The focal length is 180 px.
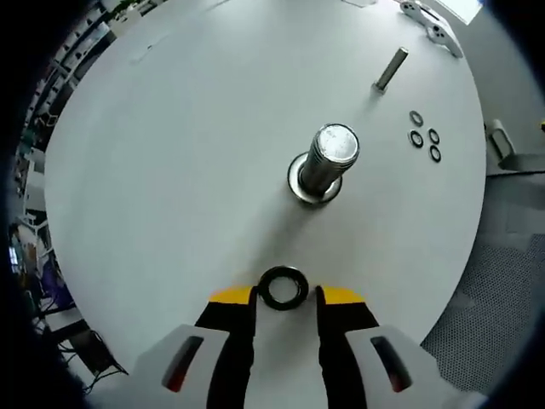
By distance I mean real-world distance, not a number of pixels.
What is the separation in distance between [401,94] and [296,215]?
0.587 ft

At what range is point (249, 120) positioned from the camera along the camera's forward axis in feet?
0.441

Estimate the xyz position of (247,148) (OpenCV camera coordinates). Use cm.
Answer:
(-2.8, -4.5, 13.2)

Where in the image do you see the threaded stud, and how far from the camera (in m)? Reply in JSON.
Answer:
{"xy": [328, 162], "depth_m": 0.065}

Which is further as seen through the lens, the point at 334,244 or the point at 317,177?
the point at 334,244

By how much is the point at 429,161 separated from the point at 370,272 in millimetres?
124

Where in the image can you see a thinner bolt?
[391, 68]

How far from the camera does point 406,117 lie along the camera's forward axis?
13.6 cm

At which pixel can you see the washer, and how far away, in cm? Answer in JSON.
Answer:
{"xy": [282, 287], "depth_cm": 12.3}

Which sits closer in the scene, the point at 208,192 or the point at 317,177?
the point at 317,177

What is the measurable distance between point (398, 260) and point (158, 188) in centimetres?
21.4

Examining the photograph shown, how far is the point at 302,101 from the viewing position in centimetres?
13.6

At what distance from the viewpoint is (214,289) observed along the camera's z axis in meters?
0.123

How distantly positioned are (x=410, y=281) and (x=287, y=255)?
11.5cm

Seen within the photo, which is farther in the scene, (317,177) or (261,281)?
(261,281)

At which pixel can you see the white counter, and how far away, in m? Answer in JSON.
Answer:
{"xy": [170, 153], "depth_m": 0.133}

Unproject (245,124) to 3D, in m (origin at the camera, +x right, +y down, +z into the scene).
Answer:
(-0.031, -0.067, 0.134)

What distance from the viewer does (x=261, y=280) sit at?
12.0 centimetres

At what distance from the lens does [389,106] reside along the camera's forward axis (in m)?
0.136

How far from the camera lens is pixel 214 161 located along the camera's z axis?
0.432ft

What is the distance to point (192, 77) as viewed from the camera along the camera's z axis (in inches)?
5.56
